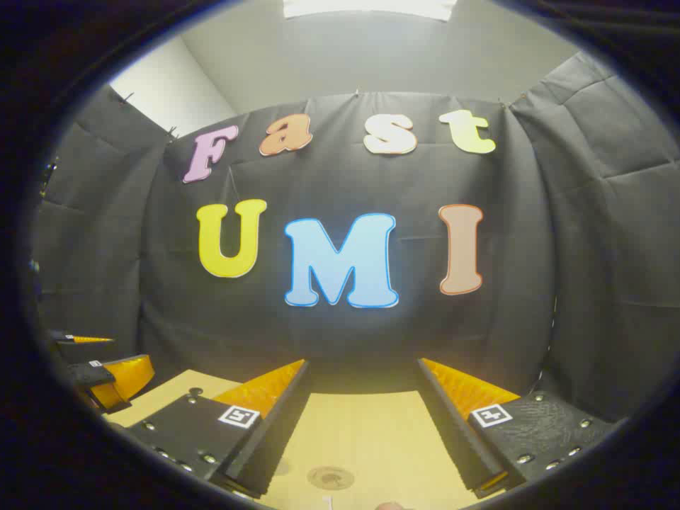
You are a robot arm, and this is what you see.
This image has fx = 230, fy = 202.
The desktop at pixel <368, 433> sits 41.4 centimetres from the camera.
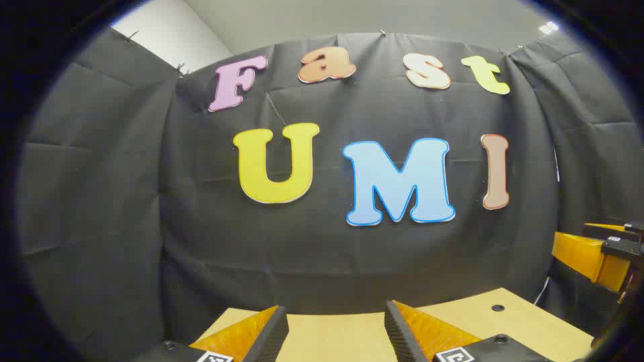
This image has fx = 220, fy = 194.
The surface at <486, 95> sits 72.0 centimetres from the camera.
